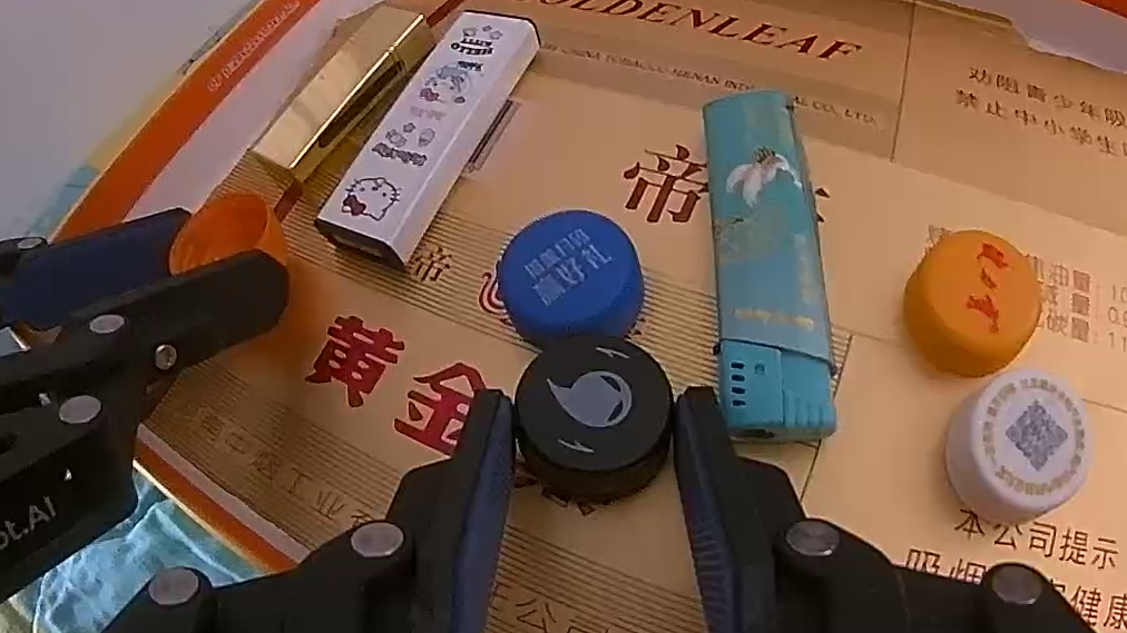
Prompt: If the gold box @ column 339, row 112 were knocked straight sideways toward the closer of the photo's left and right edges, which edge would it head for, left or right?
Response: Left

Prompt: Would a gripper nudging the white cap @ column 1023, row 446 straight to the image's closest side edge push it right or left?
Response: Right

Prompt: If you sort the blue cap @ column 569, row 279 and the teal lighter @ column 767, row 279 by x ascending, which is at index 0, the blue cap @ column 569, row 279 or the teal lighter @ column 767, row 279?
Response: The blue cap

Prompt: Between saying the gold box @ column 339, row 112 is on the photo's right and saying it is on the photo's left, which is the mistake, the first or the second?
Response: The first

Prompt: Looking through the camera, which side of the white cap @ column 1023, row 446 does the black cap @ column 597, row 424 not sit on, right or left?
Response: Right

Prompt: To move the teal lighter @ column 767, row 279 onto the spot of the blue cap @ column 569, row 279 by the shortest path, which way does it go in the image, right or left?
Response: Left

